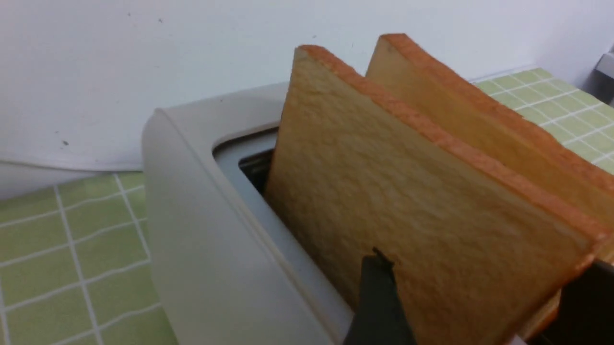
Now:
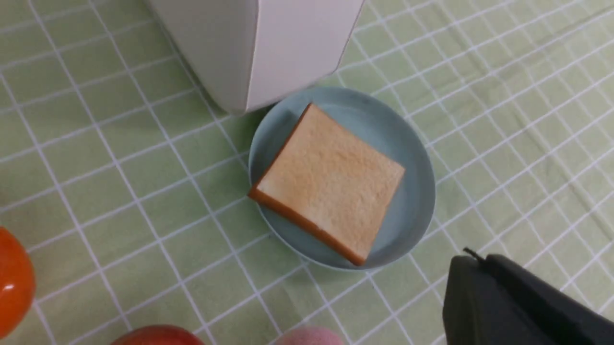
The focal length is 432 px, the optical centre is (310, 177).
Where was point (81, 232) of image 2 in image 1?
out of view
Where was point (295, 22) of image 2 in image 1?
out of view
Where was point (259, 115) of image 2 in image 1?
out of view
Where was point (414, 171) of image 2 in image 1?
out of view
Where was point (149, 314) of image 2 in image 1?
out of view
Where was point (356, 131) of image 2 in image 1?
out of view
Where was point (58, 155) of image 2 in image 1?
out of view
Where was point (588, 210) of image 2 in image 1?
out of view
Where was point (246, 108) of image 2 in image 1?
out of view
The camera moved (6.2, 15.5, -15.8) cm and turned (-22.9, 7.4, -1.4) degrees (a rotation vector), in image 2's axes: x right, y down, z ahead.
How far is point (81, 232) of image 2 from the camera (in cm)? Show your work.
In image 1: out of view, so can't triangulate
Estimated depth ≈ 35.6 cm
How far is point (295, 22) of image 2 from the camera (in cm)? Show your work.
In image 1: out of view, so can't triangulate
Estimated depth ≈ 33.1 cm
